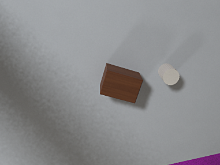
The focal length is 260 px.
Could you figure out which of pixel column 130, row 89 and pixel column 185, row 101 is farther away?
(A) pixel column 130, row 89 (B) pixel column 185, row 101
(B) pixel column 185, row 101

What's the camera depth reading for the cap at column 168, row 74?
(A) 30.6 centimeters (B) 51.1 centimeters
(A) 30.6 centimeters

depth of pixel column 18, row 140
(A) 8.3 centimeters (B) 17.2 centimeters (C) 35.7 centimeters (D) 4.0 centimeters
(C) 35.7 centimeters

Give me the range from the camera to the block at column 121, row 83.
(A) 104.8 centimeters (B) 29.9 centimeters (C) 56.0 centimeters
(B) 29.9 centimeters

